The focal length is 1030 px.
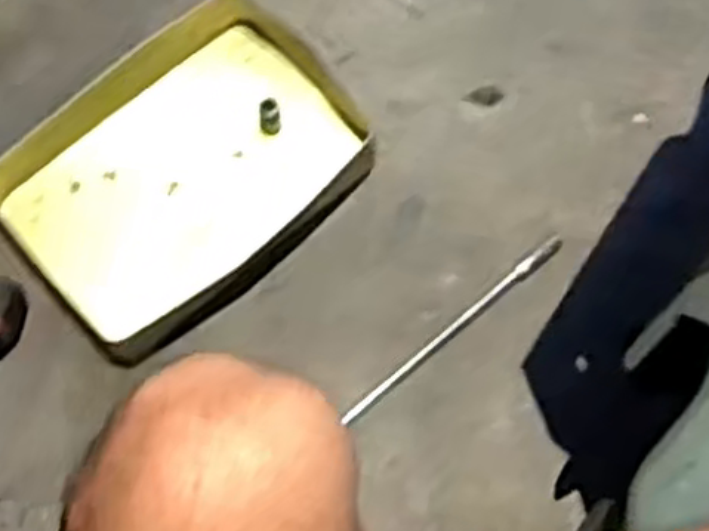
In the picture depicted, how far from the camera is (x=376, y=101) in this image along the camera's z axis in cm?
98.3

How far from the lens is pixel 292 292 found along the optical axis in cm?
90.4

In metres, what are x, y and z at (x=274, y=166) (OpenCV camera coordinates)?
(-0.075, -0.092, 0.967)

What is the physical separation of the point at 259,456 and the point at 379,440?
0.46 meters

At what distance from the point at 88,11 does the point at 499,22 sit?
1.348 ft

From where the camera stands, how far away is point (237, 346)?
34.54 inches

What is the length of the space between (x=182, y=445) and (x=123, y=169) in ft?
1.96

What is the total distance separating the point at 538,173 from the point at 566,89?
0.09m

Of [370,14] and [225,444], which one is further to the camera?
[370,14]

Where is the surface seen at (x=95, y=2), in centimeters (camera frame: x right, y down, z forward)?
(-26.4, -26.8, 105.0)

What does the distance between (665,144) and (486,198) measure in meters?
0.18

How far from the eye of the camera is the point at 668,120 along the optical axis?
989mm

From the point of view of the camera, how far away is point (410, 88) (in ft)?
3.27

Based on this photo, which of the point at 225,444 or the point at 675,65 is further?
the point at 675,65

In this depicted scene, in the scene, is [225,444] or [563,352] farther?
[563,352]

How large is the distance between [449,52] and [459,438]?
14.70 inches

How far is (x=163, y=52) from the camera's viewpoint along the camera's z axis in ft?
3.24

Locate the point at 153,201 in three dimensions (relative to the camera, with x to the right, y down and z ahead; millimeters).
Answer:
(-188, -60, 959)

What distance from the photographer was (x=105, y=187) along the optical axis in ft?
3.18

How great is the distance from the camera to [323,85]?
984 mm

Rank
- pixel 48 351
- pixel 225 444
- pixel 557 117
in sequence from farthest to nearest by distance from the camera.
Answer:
pixel 557 117
pixel 48 351
pixel 225 444

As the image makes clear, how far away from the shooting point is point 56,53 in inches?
40.46

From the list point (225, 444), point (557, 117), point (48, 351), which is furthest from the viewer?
point (557, 117)
